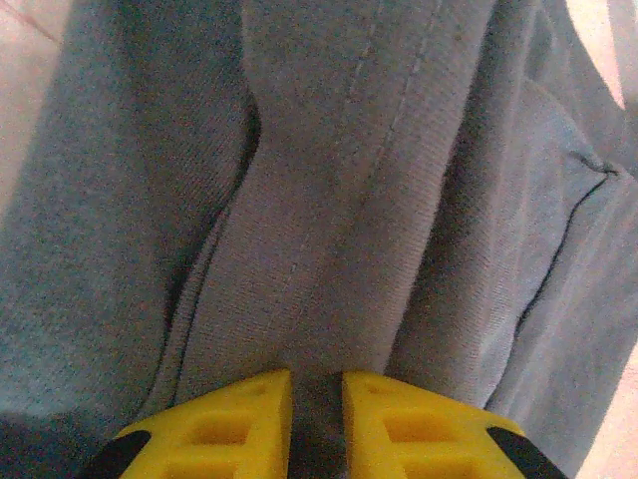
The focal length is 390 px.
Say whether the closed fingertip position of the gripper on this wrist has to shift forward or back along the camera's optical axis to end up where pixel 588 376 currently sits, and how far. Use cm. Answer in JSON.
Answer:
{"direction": "forward", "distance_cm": 13.3}

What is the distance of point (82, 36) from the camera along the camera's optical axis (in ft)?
0.204

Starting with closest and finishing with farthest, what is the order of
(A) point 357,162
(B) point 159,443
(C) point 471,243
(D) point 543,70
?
(B) point 159,443, (A) point 357,162, (C) point 471,243, (D) point 543,70

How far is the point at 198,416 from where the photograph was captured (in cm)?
6.9

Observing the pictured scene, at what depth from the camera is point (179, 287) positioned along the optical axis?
0.081m

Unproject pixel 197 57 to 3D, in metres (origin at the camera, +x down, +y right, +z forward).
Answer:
(-0.036, -0.023, 0.077)

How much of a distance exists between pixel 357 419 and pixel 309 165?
0.050 metres

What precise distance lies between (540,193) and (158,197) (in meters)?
0.134

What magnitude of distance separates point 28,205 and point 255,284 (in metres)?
0.042

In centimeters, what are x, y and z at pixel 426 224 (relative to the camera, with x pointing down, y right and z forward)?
(-0.4, 2.5, 8.7)

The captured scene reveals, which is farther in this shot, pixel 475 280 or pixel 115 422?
pixel 475 280

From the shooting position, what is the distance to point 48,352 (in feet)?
0.219

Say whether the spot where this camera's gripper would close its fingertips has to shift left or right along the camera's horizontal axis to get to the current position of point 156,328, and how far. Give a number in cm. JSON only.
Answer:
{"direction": "left", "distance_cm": 3.2}

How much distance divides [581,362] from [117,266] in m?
0.248

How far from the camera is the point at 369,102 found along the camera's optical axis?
7.7 centimetres

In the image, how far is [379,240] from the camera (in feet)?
0.283

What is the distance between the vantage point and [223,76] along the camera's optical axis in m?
0.080

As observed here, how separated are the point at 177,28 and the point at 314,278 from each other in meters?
0.057

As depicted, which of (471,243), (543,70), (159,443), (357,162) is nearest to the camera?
(159,443)

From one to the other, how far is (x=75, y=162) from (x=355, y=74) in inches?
2.10

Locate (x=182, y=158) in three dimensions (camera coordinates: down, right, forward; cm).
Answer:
(-1.7, -2.6, 7.8)

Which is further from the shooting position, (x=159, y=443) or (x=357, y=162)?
(x=357, y=162)

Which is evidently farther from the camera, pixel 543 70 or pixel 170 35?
pixel 543 70

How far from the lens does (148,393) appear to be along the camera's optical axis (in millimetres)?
78

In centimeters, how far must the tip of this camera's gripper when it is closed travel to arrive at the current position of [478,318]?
4.5

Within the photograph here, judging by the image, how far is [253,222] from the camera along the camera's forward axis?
3.27 inches

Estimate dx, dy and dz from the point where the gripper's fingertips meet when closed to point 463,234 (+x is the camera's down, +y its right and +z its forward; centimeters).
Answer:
(-3.7, 3.8, 0.9)
